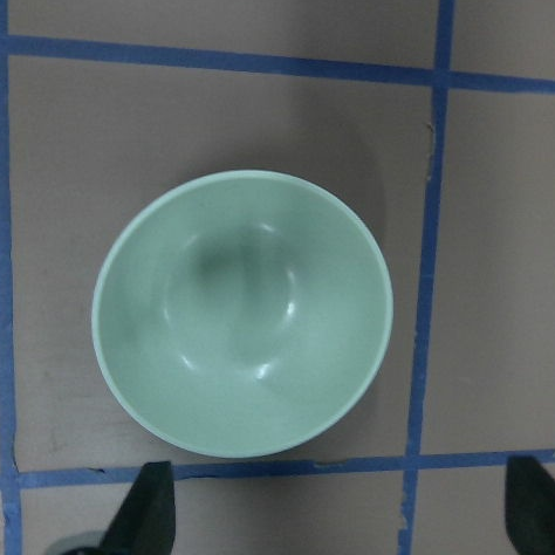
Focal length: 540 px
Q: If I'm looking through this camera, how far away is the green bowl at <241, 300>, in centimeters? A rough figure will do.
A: 30 centimeters.
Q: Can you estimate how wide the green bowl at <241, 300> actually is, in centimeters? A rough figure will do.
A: 14 centimeters.
